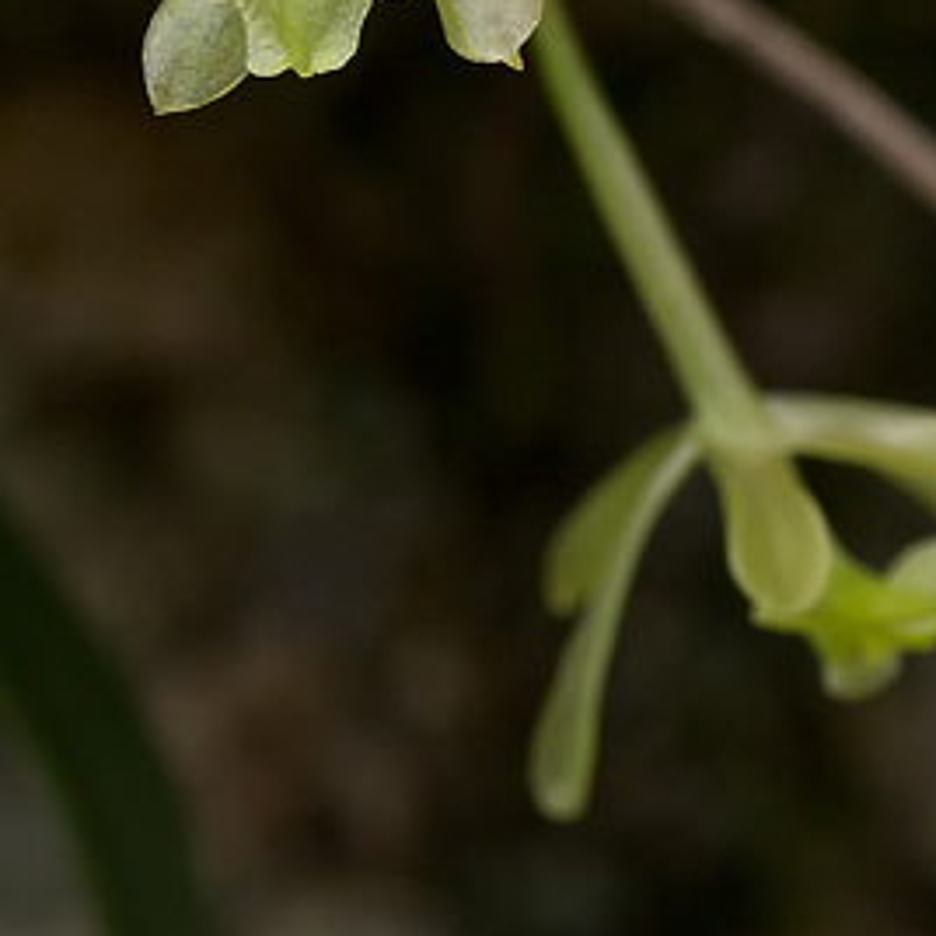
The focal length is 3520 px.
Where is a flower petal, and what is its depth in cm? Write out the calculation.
Position in the image: (598, 619)
Endpoints: (546, 815), (654, 438)
Apparent size = √((654 - 546)² + (815 - 438)²) = 392 px
True size ≈ 1.3 cm
Distance from the camera = focal length × true size / apparent size = 3520 × 1.3 / 392 = 11.7 cm
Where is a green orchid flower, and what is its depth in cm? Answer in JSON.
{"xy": [805, 546], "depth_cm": 11.7}
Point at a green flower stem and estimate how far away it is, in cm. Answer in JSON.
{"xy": [647, 242], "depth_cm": 11.9}
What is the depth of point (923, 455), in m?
0.119
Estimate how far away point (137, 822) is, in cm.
12.5
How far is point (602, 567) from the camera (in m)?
0.122
